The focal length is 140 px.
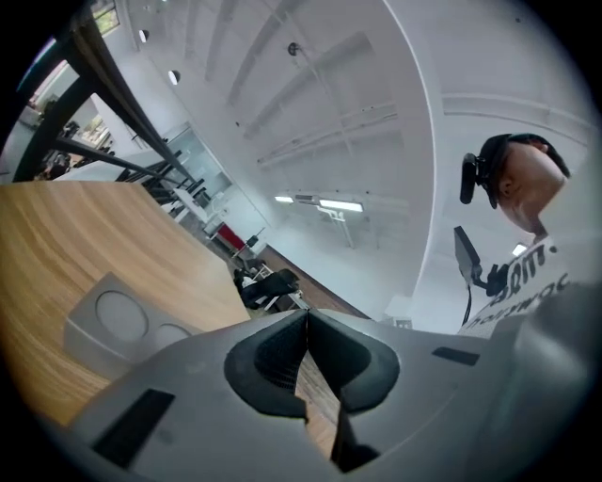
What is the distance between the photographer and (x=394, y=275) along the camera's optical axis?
114.70 inches

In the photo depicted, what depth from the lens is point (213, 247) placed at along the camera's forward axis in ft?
13.515

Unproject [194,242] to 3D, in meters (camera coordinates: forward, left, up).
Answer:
(0.787, 0.718, -0.012)

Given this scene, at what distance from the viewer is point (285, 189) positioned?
18.505 ft

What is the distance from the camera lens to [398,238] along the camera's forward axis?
3.118 meters

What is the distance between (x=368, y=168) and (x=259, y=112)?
340.7 cm

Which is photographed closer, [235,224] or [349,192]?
[349,192]

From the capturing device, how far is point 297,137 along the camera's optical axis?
2951 millimetres

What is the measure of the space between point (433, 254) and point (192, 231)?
20.312 feet

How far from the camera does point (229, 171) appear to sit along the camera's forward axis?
4860 millimetres

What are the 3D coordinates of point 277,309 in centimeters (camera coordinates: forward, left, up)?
(358.1, 72.7, -185.6)

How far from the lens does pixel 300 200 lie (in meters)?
4.012

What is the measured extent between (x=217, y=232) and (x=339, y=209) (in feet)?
13.297

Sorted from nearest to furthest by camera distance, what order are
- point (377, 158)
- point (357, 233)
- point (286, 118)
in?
point (377, 158)
point (286, 118)
point (357, 233)

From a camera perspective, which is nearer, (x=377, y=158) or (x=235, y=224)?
(x=377, y=158)

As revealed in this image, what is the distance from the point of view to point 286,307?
3561 mm

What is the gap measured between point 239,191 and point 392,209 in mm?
5384

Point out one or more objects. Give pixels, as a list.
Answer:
- dimpled lid (123, 319)
